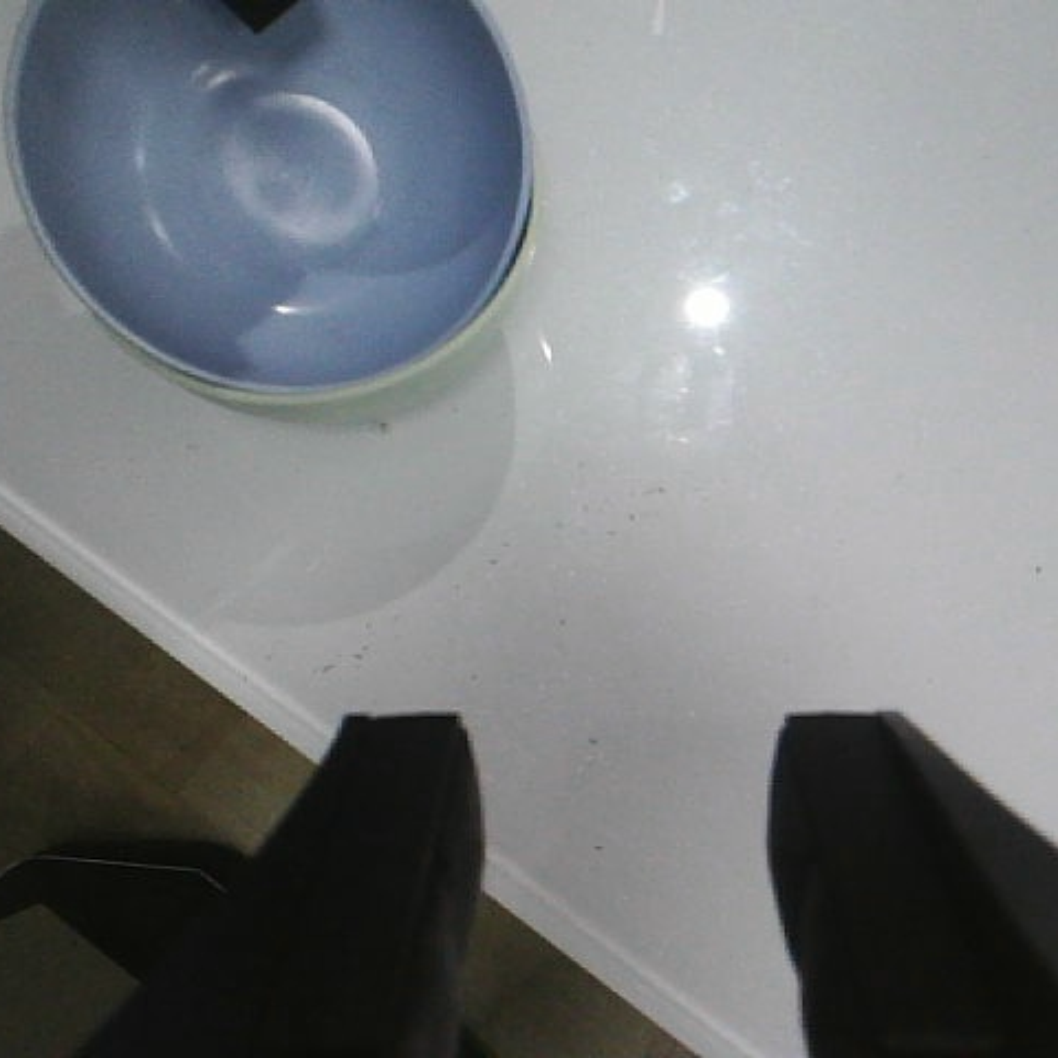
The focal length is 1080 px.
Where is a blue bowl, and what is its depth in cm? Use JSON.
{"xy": [285, 208], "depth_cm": 35.3}
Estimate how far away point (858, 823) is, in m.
0.091
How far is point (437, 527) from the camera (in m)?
0.337
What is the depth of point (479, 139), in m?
0.338
